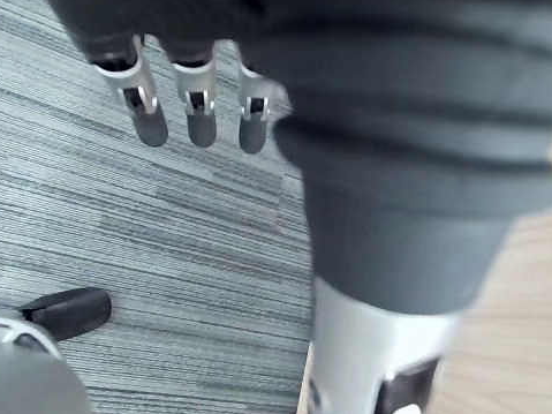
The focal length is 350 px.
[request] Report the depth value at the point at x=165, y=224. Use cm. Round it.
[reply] 58
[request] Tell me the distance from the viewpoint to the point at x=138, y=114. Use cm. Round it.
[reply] 16
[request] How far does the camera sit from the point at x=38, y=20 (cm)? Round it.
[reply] 56
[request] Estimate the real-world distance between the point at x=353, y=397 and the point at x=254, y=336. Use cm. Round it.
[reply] 58
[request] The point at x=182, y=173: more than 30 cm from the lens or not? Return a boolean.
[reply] True
